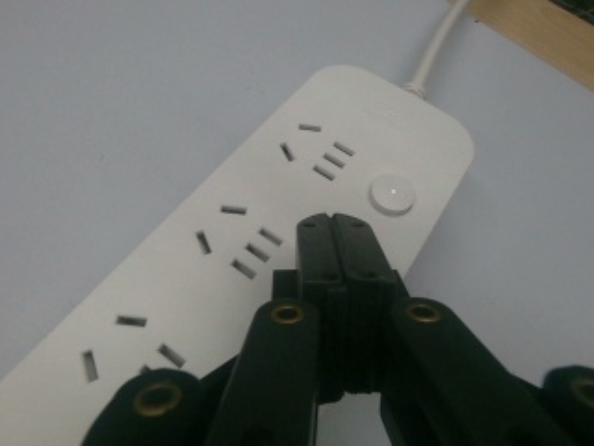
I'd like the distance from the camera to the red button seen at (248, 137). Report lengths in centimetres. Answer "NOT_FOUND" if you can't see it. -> NOT_FOUND
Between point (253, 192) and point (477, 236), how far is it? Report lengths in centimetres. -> ~9.7 cm
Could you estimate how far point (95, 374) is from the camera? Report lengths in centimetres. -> ~9.5 cm
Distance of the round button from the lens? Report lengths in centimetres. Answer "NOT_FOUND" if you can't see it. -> ~12.8 cm
